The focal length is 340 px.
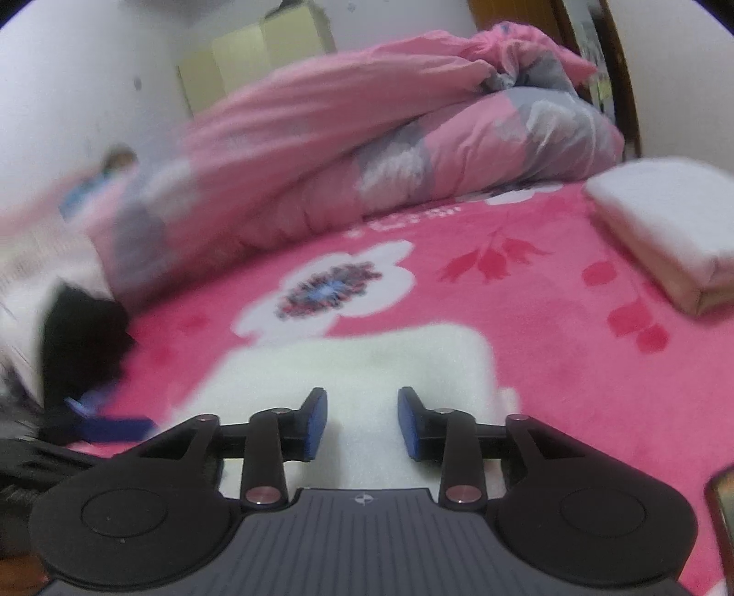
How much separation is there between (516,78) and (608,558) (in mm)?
877

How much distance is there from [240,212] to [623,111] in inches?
77.38

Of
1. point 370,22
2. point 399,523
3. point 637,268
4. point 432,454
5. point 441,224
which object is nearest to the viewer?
point 399,523

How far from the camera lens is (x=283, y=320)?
1.344ft

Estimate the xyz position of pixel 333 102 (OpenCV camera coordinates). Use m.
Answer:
(-0.057, -0.354, 0.492)

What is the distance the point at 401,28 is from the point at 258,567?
8.602 feet

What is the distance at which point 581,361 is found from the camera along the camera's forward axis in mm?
213

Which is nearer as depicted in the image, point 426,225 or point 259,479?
point 259,479

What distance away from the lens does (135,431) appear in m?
0.173

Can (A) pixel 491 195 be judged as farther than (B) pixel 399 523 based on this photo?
Yes

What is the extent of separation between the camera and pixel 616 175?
0.327 metres

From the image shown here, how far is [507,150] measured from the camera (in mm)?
536

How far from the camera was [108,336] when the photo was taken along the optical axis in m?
0.446

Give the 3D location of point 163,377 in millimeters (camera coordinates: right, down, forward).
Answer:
(-259, 80, 377)

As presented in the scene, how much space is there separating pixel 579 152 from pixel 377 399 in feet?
2.130

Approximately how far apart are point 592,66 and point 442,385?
38.26 inches

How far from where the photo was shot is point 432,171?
56.1 cm

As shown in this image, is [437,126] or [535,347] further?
[437,126]

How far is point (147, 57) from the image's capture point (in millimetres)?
1421

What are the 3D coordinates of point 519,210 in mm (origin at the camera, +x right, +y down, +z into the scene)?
(238, -163, 485)

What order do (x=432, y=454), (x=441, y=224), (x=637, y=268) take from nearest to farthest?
(x=432, y=454)
(x=637, y=268)
(x=441, y=224)

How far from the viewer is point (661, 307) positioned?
0.729 feet

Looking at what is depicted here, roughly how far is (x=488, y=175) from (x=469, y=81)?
8.08 inches
